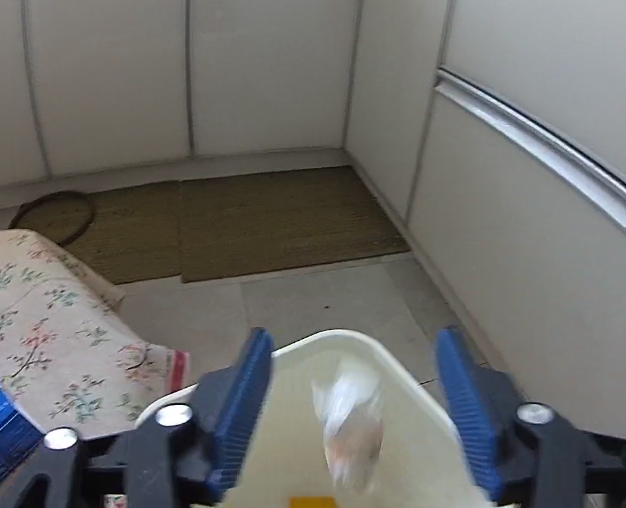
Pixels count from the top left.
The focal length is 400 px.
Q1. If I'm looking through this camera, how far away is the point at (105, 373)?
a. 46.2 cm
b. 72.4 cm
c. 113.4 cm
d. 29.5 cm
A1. d. 29.5 cm

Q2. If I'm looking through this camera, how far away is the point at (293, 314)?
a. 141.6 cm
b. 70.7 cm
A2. b. 70.7 cm

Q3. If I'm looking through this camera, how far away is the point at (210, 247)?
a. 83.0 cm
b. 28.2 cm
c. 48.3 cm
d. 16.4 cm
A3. a. 83.0 cm

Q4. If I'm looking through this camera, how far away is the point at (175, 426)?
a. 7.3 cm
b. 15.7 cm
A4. a. 7.3 cm

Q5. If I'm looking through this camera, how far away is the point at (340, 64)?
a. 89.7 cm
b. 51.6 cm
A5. a. 89.7 cm

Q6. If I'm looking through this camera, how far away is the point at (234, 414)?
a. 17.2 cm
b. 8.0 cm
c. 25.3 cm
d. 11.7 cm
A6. b. 8.0 cm

